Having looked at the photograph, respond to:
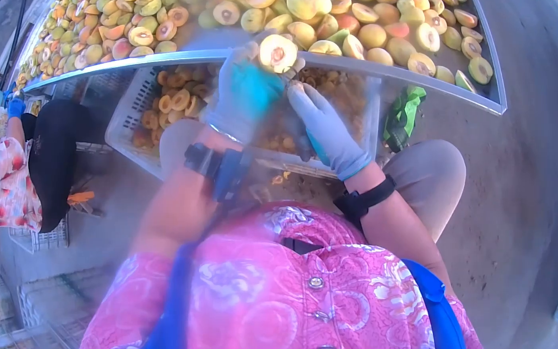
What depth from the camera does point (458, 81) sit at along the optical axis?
363mm

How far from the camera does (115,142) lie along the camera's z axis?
668 millimetres

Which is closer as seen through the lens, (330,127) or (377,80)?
(330,127)

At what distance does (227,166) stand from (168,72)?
0.686m

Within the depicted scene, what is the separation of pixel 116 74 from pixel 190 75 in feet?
1.676

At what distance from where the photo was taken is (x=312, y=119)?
1.023 ft

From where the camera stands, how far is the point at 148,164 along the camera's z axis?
0.627 metres

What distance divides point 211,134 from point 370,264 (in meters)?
0.251

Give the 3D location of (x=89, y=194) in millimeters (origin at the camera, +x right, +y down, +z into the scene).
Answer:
(-926, 84, 928)

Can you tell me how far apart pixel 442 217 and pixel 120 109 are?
2.976 ft

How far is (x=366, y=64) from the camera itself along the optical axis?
0.388 meters

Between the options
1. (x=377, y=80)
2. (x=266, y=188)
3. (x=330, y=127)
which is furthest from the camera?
(x=266, y=188)

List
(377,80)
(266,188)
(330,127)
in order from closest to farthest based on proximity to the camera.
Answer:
(330,127)
(377,80)
(266,188)

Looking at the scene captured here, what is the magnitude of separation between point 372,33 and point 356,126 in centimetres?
27.4

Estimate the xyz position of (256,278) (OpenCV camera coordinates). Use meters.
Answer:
(-0.018, 0.087, 0.191)

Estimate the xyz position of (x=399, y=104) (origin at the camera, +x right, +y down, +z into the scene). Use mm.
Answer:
(306, -179, 549)

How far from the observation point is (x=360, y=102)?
65.3cm

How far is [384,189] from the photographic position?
0.313m

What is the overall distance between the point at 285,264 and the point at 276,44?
0.976 feet

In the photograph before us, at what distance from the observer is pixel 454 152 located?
0.321 m

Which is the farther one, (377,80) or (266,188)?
(266,188)

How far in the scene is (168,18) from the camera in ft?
1.589
